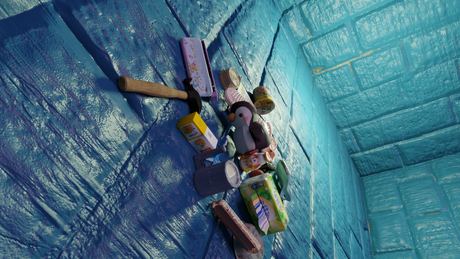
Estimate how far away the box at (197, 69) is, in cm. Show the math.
Opposite edges: (195, 37), (211, 101)
Physical size ≈ 22.2 cm
Size in the image = √((211 − 195)² + (101 − 37)²) = 66 px
Focal length ≈ 330 px
Distance = focal length × physical size ÷ size in the image = 330 × 22.2 ÷ 66 = 111.0 cm
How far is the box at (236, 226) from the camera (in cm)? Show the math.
Opposite edges: (215, 200), (257, 252)
Physical size ≈ 19.0 cm
Size in the image = √((257 − 215)² + (252 − 200)²) = 67 px
Distance = focal length × physical size ÷ size in the image = 330 × 19.0 ÷ 67 = 93.6 cm
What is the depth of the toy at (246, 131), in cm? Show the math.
Opposite edges: (241, 101), (255, 152)
Physical size ≈ 18.5 cm
Size in the image = √((255 − 241)² + (152 − 101)²) = 53 px
Distance = focal length × physical size ÷ size in the image = 330 × 18.5 ÷ 53 = 115.2 cm
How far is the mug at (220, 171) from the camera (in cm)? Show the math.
Opposite edges: (193, 180), (237, 167)
Physical size ≈ 12.9 cm
Size in the image = √((237 − 193)² + (180 − 167)²) = 46 px
Distance = focal length × physical size ÷ size in the image = 330 × 12.9 ÷ 46 = 92.5 cm
